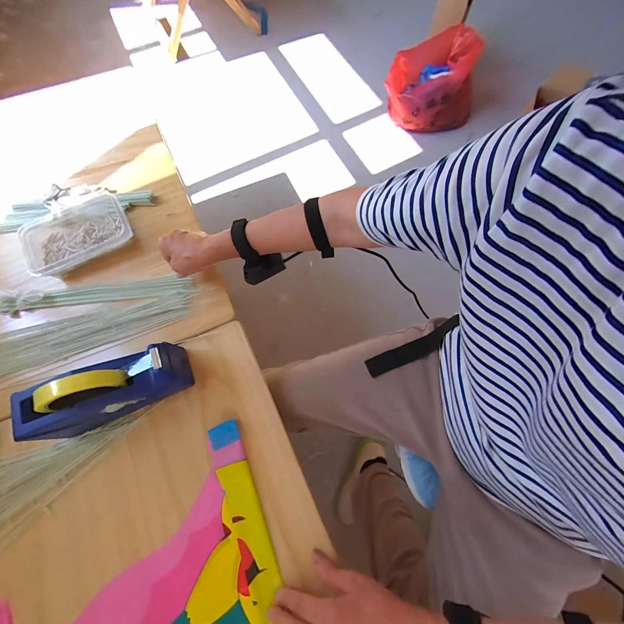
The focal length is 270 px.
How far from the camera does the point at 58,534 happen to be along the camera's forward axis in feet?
1.266

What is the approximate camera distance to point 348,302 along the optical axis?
3.450ft

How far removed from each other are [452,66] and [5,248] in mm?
1667

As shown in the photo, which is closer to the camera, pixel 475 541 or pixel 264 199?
pixel 475 541

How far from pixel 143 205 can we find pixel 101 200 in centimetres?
7.5

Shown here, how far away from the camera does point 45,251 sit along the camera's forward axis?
0.512 meters

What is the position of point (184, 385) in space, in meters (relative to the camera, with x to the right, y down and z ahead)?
(-0.204, 0.119, 0.438)

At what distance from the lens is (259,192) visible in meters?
1.240

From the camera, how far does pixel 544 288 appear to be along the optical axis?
0.195 metres

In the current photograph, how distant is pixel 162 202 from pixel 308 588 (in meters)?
0.719

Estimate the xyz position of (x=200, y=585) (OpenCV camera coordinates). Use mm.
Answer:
(-154, 377, 375)

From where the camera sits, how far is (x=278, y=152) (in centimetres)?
127.0

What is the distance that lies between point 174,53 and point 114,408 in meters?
1.964

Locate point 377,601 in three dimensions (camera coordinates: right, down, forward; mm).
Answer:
(77, 339, 319)

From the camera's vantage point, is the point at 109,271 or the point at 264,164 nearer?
the point at 109,271

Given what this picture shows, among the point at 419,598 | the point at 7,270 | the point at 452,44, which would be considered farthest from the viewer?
the point at 452,44

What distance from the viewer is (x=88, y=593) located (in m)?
0.368

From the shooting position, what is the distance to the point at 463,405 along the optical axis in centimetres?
37.0

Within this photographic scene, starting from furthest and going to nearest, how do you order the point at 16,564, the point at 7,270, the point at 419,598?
1. the point at 7,270
2. the point at 419,598
3. the point at 16,564

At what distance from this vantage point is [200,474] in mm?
427

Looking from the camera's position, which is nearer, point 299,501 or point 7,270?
point 299,501

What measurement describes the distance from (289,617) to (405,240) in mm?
479

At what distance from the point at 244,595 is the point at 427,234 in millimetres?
513
